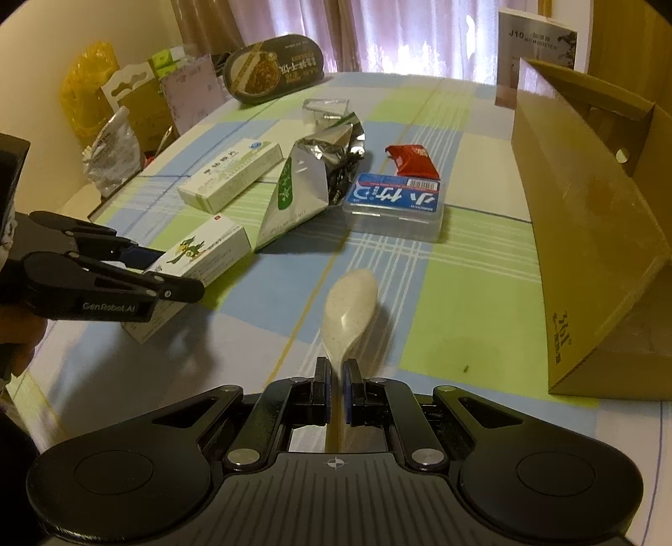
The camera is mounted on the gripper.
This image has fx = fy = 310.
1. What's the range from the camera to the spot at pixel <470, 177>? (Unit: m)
0.306
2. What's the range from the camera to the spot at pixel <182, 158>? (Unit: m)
0.445
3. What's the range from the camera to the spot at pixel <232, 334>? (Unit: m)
0.226
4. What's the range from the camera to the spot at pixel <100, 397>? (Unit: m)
0.204
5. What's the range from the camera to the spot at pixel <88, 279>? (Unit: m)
0.131
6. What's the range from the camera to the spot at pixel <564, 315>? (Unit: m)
0.161
